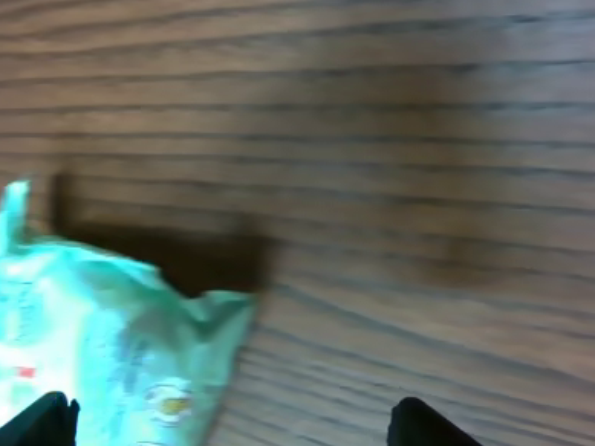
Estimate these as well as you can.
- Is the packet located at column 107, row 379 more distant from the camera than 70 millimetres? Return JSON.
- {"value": true}
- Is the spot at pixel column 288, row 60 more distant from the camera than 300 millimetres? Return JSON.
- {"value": false}
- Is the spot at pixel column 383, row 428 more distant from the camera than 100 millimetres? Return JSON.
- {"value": true}
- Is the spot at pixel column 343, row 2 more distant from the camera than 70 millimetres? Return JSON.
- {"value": true}
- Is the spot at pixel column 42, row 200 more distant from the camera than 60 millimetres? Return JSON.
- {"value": true}
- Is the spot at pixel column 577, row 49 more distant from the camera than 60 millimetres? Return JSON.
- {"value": true}
